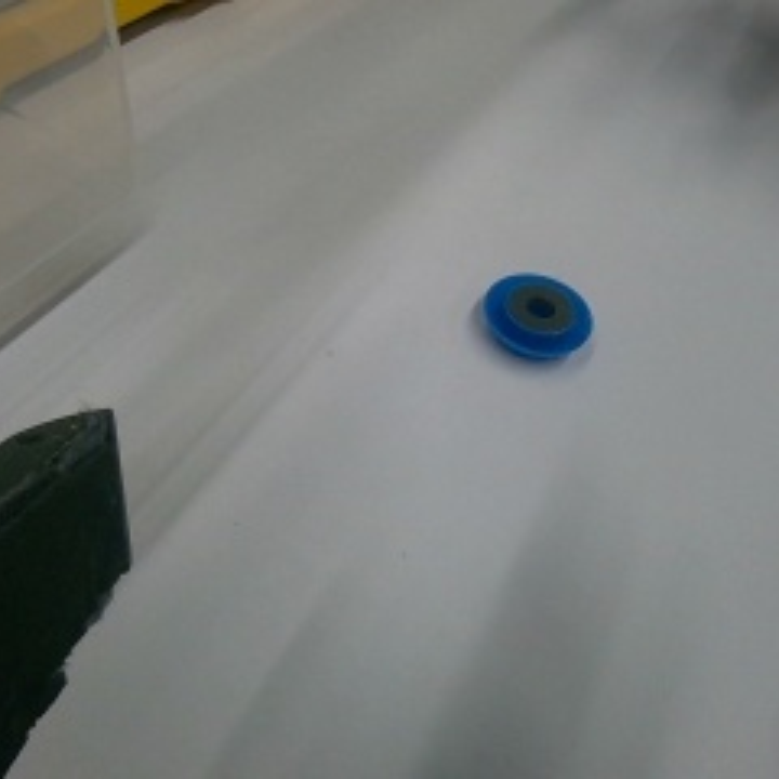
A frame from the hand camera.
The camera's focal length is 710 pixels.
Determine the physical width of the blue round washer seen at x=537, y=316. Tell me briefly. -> The width across the blue round washer seen at x=537, y=316 works out to 29 mm.
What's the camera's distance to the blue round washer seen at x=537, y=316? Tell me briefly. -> The blue round washer seen at x=537, y=316 sits 194 mm from the camera.
